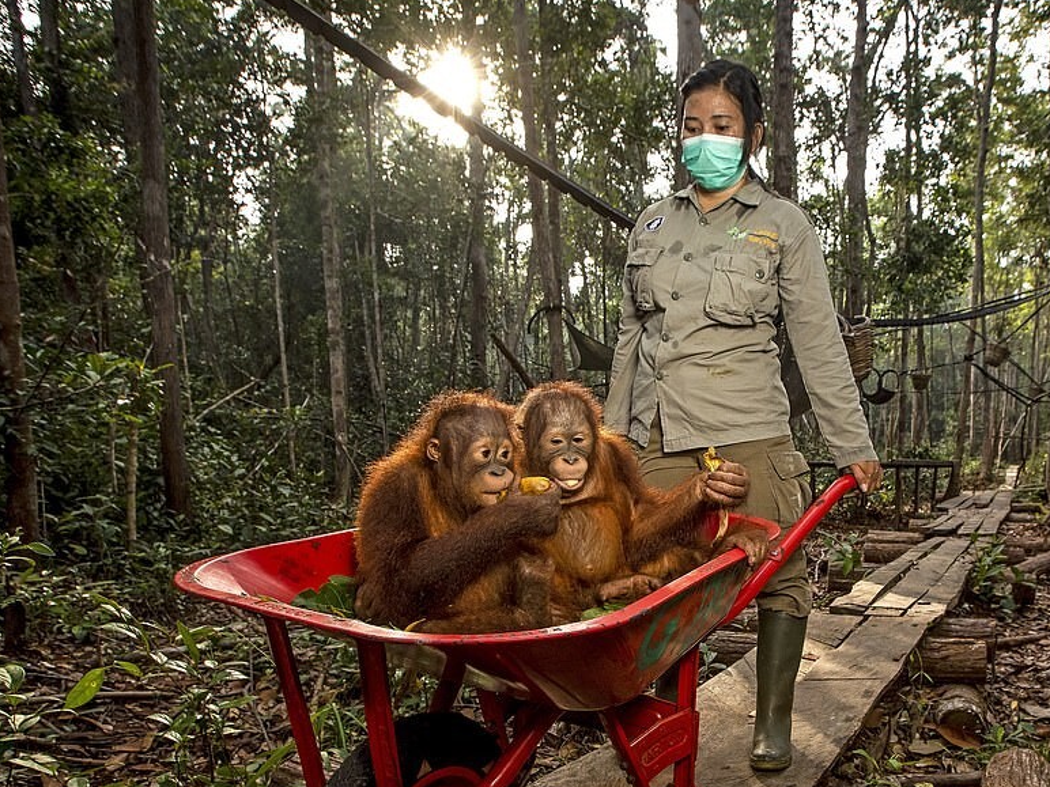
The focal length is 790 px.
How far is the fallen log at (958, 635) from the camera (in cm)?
430.5
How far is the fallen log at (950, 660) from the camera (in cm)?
380.9
